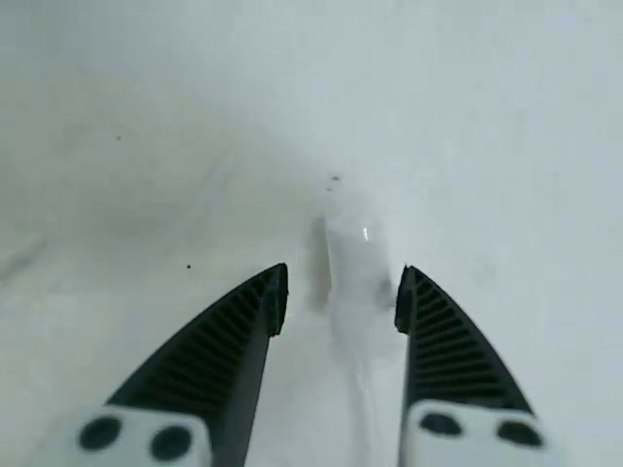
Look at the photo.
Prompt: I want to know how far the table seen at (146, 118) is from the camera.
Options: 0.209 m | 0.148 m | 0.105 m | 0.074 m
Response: 0.148 m

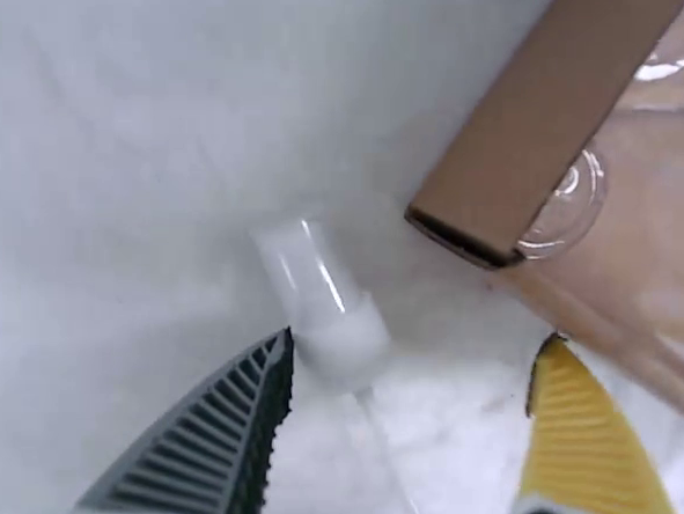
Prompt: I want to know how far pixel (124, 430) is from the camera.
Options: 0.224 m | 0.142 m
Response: 0.142 m

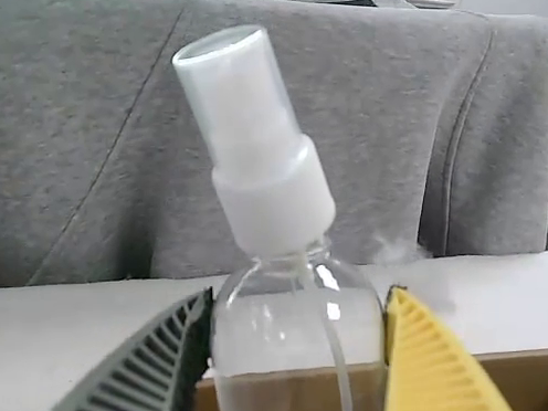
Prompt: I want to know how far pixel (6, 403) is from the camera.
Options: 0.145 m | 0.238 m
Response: 0.238 m

